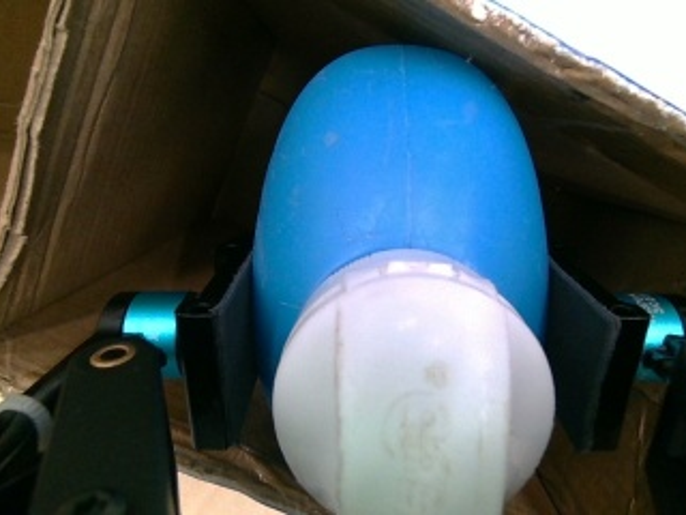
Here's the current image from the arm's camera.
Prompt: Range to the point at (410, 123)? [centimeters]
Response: The z-distance from the camera to the point at (410, 123) is 8.0 centimeters.

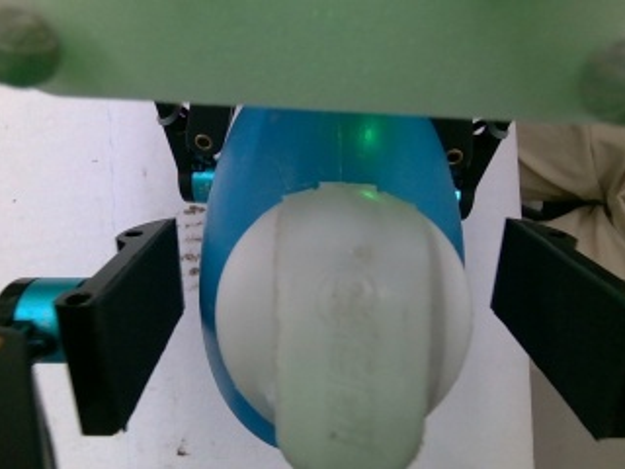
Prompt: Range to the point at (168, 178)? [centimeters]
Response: The z-distance from the camera to the point at (168, 178) is 31.4 centimeters.

